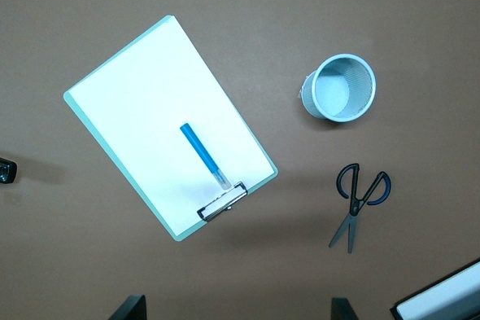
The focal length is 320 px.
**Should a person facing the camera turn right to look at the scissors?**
no

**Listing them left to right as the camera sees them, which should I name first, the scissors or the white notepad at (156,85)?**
the white notepad

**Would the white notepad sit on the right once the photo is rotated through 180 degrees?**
yes

